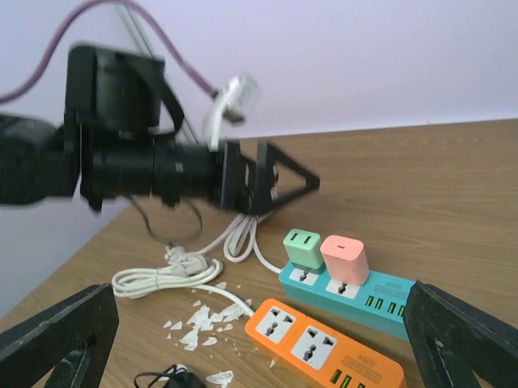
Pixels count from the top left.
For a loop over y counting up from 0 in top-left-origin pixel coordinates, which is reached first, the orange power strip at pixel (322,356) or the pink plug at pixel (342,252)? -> the pink plug
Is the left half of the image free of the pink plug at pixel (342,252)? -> yes
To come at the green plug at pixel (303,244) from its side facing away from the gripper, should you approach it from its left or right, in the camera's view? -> right
